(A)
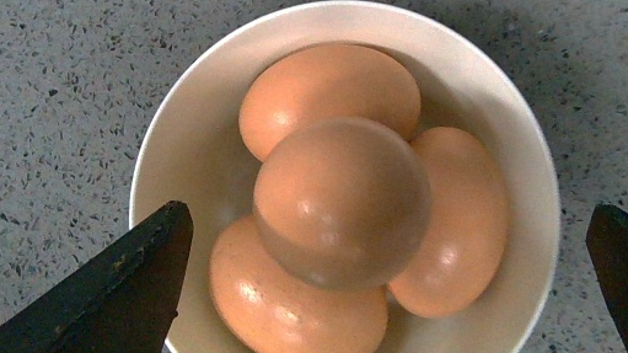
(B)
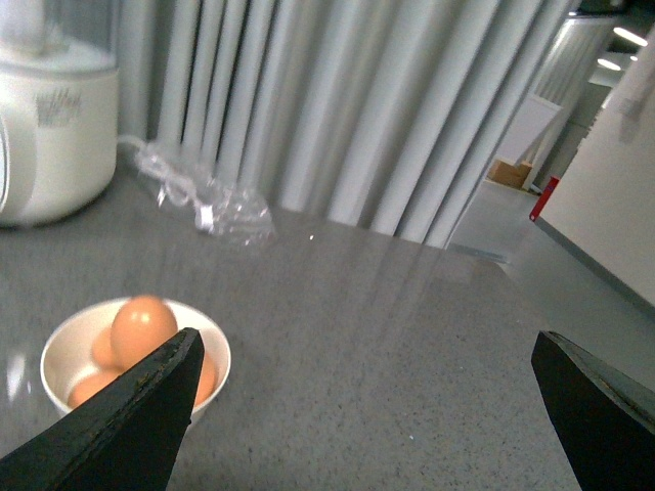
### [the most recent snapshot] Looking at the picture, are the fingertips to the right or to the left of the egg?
right

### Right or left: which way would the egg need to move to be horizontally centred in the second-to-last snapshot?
left

